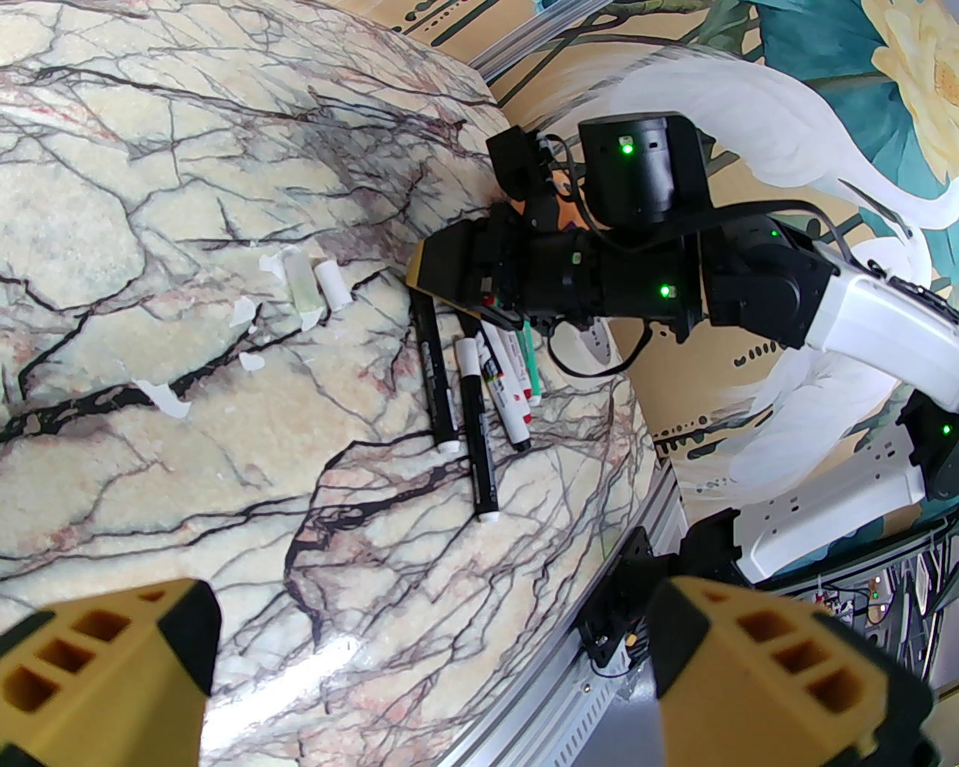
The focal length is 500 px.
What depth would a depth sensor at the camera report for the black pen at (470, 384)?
roughly 380 millimetres
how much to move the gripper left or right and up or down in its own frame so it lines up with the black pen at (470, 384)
43 millimetres right, 102 millimetres down
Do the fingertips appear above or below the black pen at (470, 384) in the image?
below
